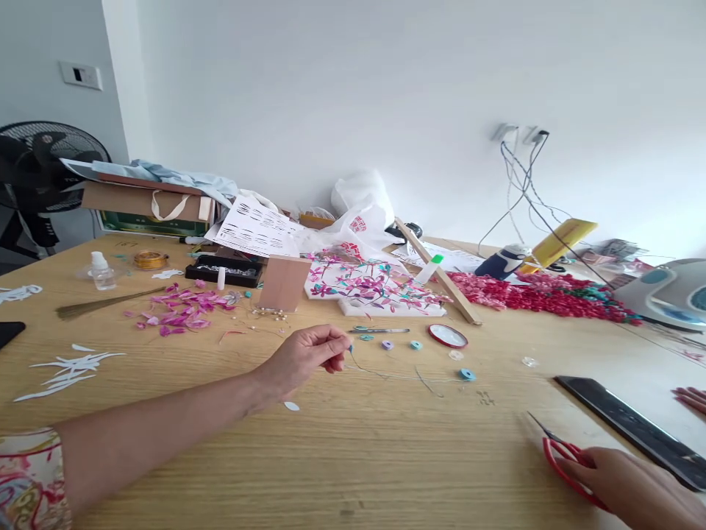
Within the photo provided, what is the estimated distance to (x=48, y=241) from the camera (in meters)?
0.690

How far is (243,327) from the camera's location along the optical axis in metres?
0.368

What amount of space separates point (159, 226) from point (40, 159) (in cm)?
42.2

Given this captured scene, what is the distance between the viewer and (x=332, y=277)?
60.8cm

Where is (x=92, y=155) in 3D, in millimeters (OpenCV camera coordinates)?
(-874, -503, 589)

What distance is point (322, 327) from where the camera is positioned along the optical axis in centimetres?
27.2

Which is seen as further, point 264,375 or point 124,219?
point 124,219

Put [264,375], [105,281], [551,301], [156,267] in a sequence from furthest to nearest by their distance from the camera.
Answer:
[551,301] > [156,267] > [105,281] > [264,375]

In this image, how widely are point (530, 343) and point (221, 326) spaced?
68.2 cm

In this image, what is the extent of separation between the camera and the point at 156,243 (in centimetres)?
54.5

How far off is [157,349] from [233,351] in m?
0.109

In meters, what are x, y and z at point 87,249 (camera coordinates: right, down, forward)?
(-0.645, -0.051, 0.425)

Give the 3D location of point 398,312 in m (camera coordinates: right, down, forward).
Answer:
(0.095, 0.139, 0.554)

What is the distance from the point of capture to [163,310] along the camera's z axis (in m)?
0.334

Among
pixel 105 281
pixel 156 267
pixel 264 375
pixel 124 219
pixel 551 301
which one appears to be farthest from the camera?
pixel 551 301

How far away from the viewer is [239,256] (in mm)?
596

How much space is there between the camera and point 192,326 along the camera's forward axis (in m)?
0.330

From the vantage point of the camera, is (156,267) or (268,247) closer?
(156,267)

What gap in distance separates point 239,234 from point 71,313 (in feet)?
1.355

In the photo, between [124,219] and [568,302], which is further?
[568,302]

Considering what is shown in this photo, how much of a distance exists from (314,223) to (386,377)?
690 mm

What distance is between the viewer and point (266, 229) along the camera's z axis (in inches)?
27.44

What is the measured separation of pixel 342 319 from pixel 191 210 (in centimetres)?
54.3
